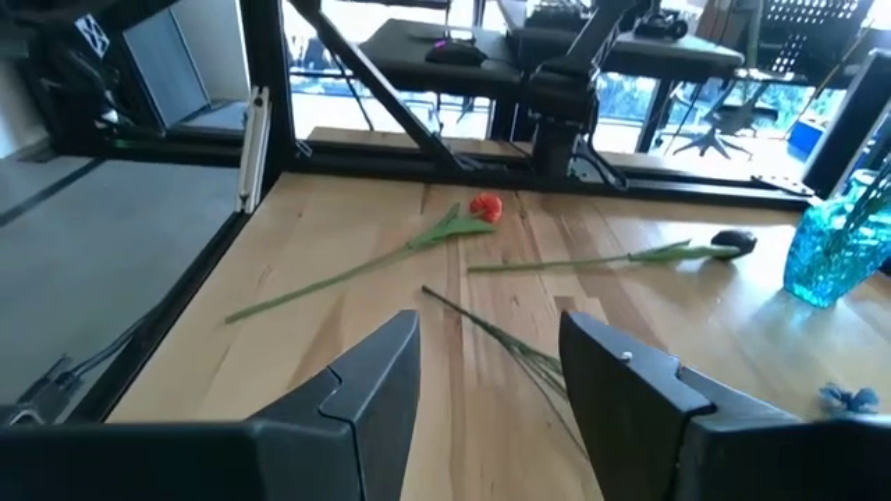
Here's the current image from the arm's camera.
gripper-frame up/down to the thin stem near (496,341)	down: 14.3 cm
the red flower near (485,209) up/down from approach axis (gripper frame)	down: 7.9 cm
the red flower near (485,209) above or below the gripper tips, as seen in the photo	above
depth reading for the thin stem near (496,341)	37.0 cm
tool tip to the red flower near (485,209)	41.2 cm
